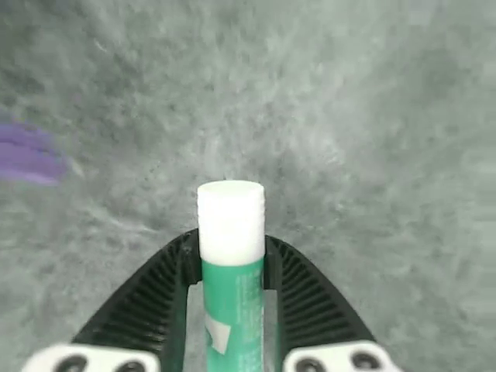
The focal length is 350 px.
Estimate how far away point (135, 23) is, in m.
0.14
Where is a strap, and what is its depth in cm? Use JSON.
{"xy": [27, 155], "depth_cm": 14.0}
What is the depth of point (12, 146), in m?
0.14
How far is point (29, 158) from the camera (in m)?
0.14
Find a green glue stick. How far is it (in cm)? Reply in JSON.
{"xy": [229, 232], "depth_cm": 11.2}
